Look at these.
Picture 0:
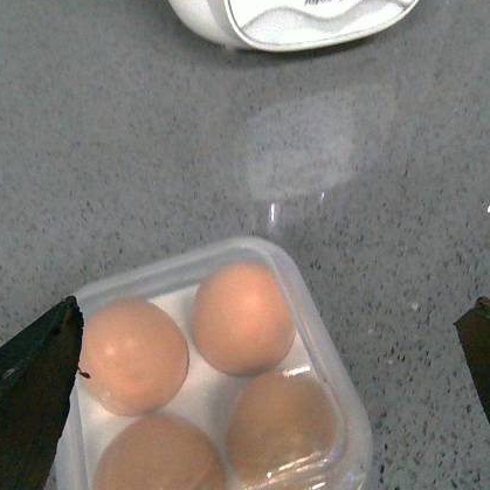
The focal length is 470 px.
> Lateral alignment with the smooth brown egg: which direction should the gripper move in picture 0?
Left.
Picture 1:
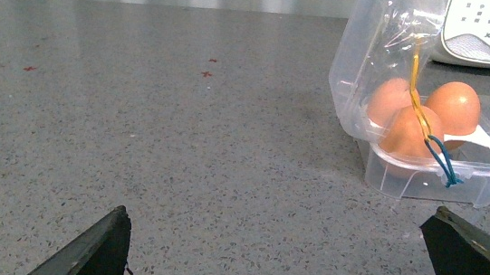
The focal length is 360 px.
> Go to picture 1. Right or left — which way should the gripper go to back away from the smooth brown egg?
Left.
